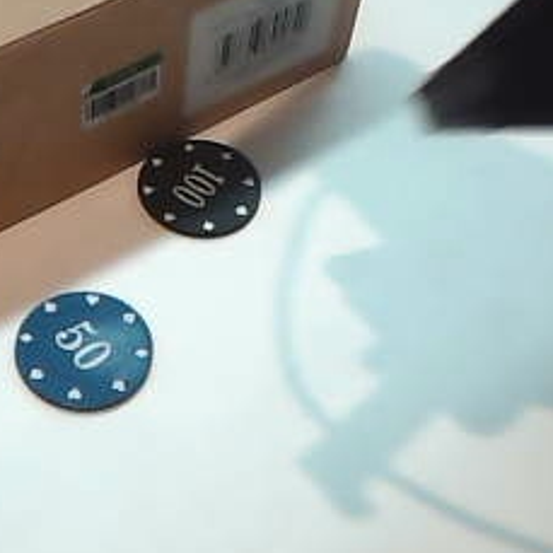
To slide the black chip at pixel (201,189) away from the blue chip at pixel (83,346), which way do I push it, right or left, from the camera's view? right
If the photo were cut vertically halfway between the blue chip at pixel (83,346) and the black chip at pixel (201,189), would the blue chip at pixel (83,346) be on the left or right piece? left
